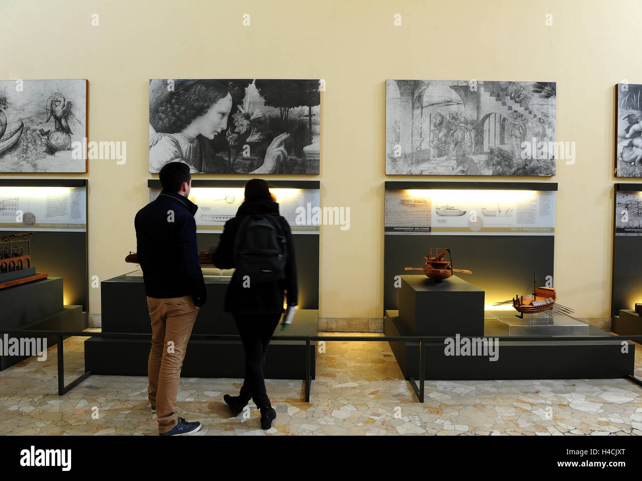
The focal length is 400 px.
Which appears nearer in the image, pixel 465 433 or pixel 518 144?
pixel 465 433

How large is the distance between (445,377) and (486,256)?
2510 millimetres

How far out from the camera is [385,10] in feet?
20.3

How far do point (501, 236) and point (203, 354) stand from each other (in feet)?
15.3

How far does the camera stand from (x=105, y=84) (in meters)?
6.30

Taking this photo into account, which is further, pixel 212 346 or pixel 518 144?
pixel 518 144

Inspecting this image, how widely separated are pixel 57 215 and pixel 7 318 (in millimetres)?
2060

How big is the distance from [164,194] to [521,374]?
161 inches

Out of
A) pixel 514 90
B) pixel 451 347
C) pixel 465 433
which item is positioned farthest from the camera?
pixel 514 90

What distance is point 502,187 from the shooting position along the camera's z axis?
6070 mm

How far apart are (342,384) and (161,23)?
5896 millimetres

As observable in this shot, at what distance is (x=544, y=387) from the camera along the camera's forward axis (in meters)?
4.23

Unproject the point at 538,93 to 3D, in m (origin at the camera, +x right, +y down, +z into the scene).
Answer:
(3.32, -2.24, 6.13)

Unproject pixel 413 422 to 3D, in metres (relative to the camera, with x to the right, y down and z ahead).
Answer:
(0.79, 1.57, 3.46)

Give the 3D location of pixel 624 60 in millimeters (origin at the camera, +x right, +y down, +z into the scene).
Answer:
(4685, -2791, 6202)

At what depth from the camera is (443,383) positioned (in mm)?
4373

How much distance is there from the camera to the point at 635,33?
620 cm

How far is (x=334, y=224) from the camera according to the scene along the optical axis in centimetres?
630

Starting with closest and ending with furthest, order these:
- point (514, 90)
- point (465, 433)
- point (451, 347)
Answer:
1. point (465, 433)
2. point (451, 347)
3. point (514, 90)

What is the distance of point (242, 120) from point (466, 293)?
4097 mm

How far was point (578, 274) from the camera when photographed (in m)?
6.33

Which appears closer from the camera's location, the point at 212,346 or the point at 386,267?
the point at 212,346

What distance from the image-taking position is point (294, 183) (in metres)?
6.11
